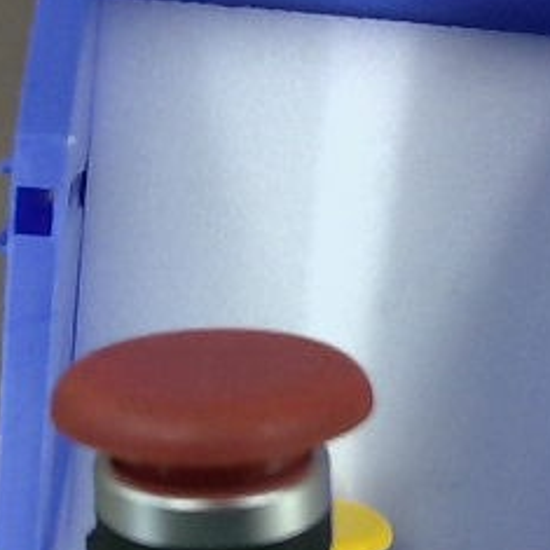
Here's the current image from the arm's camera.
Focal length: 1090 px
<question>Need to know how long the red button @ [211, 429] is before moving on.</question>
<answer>approx. 1.6 inches</answer>
